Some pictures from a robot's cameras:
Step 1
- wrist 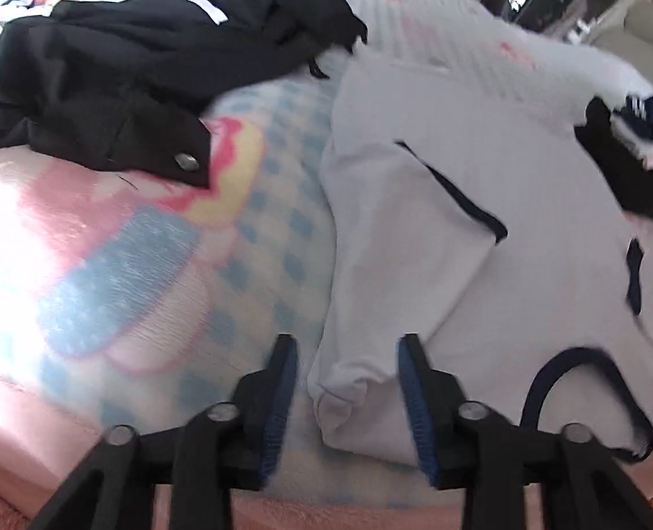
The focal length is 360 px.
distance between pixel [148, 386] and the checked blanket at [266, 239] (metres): 0.09
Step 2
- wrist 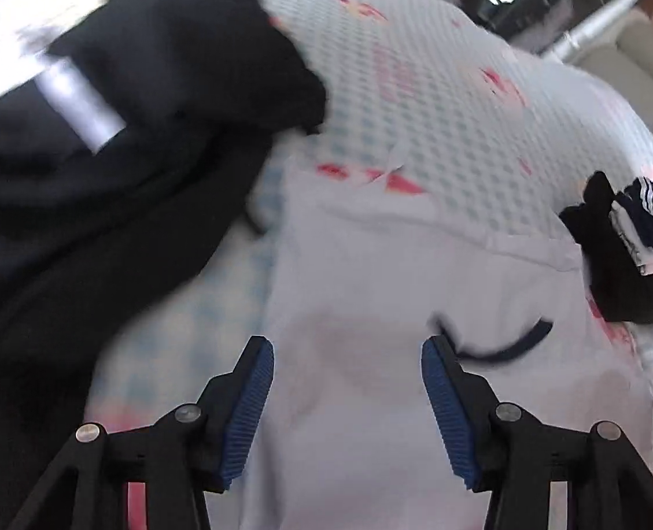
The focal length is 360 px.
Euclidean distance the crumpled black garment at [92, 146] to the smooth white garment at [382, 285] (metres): 0.23
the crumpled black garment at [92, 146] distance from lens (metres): 0.19
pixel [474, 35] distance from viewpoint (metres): 0.79
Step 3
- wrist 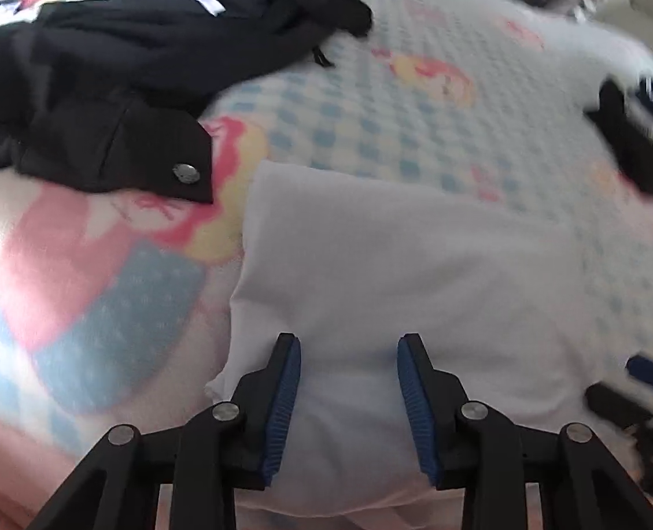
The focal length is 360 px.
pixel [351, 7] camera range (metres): 0.37
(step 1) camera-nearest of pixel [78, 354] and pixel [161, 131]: pixel [78, 354]
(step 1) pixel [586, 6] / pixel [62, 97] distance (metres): 2.59
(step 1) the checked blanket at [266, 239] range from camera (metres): 0.17
